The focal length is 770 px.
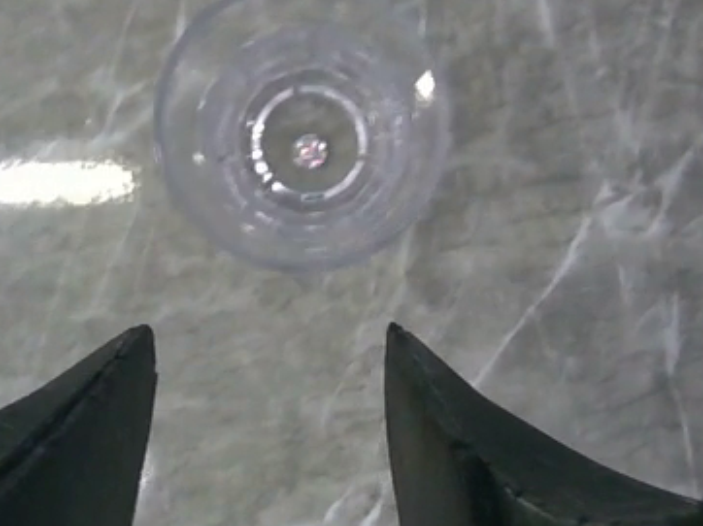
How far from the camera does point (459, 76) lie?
0.987 feet

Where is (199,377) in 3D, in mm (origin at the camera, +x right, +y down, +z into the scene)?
(-63, 47, 310)

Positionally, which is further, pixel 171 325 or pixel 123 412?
pixel 171 325

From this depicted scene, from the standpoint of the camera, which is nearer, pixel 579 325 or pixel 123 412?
pixel 123 412

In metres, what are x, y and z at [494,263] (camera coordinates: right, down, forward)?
(0.056, 0.000, 0.308)

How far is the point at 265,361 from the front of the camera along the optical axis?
310 mm

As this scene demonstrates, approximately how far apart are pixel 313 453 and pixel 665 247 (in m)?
0.162

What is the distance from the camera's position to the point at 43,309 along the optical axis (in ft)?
1.003

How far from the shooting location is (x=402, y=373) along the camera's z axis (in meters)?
0.126

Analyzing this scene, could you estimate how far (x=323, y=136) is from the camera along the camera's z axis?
301 mm

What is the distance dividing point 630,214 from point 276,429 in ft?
0.541

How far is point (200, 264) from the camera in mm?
306

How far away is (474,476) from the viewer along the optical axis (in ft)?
0.261

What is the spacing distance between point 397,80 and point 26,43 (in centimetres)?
14.9

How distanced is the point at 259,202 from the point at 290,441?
0.323 ft

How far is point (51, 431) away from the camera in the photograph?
0.292ft

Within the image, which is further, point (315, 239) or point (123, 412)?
point (315, 239)

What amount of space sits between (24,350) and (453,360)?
176 millimetres

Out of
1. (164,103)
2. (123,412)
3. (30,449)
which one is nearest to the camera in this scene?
(30,449)

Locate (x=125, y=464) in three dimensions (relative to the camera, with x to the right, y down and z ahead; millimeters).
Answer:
(-36, 32, 120)

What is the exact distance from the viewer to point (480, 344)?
1.020 feet

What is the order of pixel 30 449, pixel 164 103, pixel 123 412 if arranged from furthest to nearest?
pixel 164 103
pixel 123 412
pixel 30 449

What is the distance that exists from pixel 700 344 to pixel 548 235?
74mm
